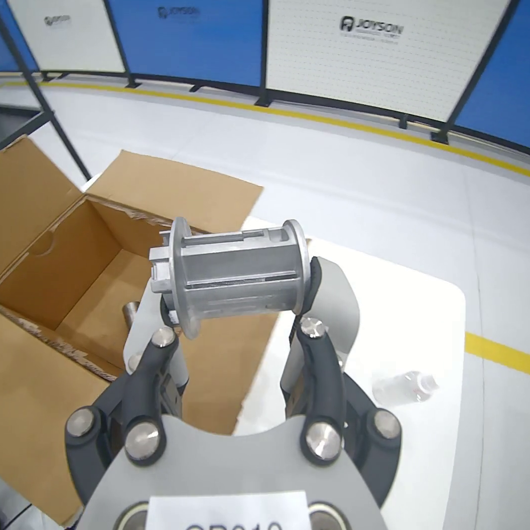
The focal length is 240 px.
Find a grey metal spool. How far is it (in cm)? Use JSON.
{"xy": [237, 274], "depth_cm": 10.5}
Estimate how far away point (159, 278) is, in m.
0.10
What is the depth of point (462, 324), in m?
0.43
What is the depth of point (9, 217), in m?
0.34
